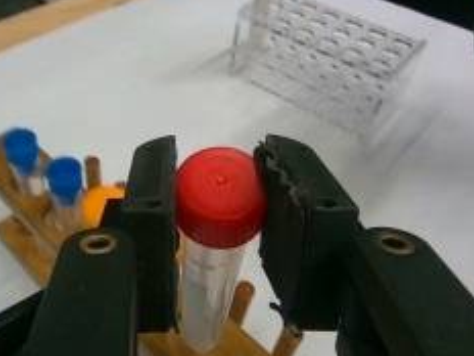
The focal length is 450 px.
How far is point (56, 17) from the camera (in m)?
0.580
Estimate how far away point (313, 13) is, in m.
0.428
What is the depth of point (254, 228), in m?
0.091
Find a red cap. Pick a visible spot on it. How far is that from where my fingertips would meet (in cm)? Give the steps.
Where the fingertips would meet: at (215, 189), depth ~ 11.4 cm
Red cap: at (221, 193), depth ~ 8.7 cm
Ahead = object depth - fingertip depth = 8.7 - 11.4 = -2.7 cm
Right of the fingertips ~ -0.1 cm
Down from the fingertips ~ -0.1 cm
Straight-line distance = sqrt(ahead**2 + right**2 + down**2) = sqrt((-2.7)**2 + (-0.1)**2 + (-0.1)**2) = 2.7 cm
